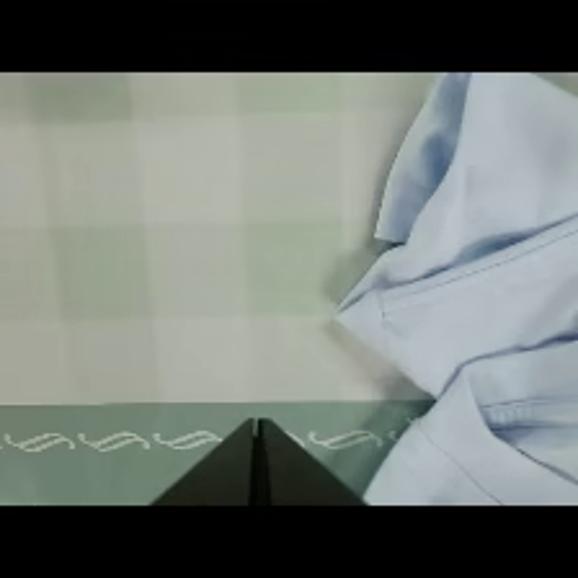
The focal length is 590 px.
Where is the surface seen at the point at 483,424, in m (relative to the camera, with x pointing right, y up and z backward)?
(0.107, -0.048, -0.273)

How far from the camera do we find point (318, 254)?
0.25 metres

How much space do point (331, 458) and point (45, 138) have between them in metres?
0.19

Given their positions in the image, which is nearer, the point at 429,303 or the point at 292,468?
the point at 292,468

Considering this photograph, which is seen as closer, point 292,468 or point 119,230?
point 292,468

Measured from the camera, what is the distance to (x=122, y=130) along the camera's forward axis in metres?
0.24

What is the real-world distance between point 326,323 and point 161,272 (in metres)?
0.08

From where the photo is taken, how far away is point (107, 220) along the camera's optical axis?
25.1 centimetres

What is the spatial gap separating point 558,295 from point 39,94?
0.757 ft

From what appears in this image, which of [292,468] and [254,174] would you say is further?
[254,174]

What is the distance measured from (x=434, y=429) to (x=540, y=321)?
0.07 meters

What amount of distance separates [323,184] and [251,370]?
8.8 centimetres

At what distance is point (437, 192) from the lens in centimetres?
24.1

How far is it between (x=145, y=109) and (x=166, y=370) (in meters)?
0.11

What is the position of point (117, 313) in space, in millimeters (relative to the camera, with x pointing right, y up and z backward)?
(-60, 3, -264)

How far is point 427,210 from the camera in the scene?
0.801ft

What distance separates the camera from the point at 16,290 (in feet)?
0.86

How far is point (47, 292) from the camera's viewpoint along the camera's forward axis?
0.26m

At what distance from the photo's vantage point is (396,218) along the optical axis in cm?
24.5

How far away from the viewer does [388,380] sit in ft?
0.88

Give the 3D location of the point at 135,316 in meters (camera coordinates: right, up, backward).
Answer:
(-0.051, 0.002, -0.264)
